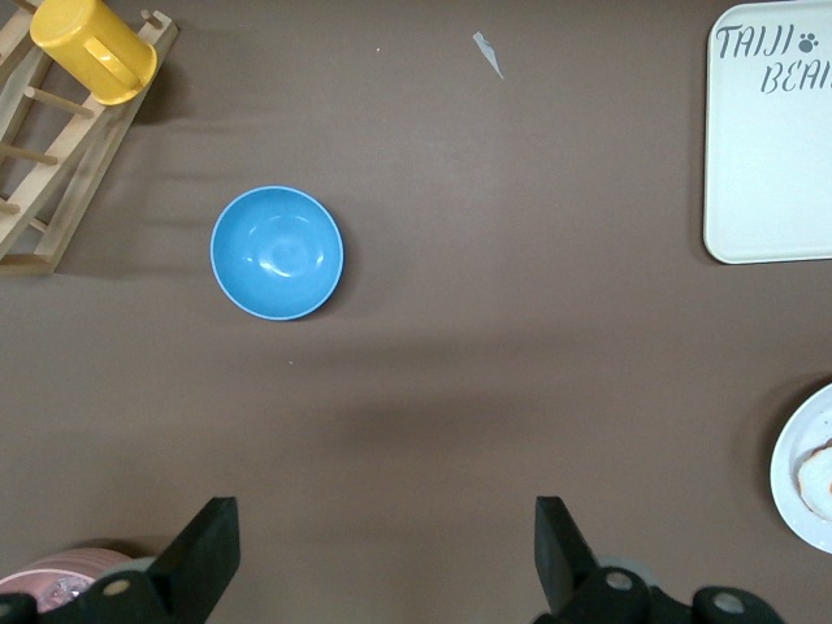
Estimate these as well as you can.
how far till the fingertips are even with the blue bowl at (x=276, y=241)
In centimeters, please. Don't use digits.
Thirty-eight centimetres.
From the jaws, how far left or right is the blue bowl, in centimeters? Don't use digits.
Left by fourteen centimetres.
